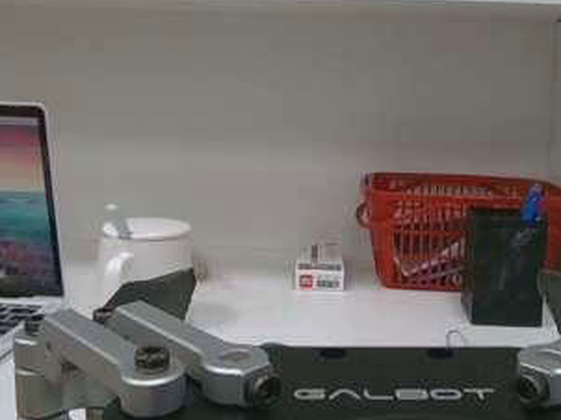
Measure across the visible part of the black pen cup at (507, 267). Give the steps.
Physical size ~ 7.4 cm
Endpoints: (465, 265), (539, 270)
Apparent size = sqrt((539 - 465)**2 + (270 - 265)**2) = 74 px
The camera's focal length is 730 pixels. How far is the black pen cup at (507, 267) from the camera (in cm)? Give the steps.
Distance from the camera = focal length * physical size / apparent size = 730 * 7.4 / 74 = 73.0 cm
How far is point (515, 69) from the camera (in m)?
0.982
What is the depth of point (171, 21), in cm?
99.9
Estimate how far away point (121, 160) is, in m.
1.014
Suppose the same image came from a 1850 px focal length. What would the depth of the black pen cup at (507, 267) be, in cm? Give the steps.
Distance from the camera = focal length * physical size / apparent size = 1850 * 7.4 / 74 = 185.0 cm
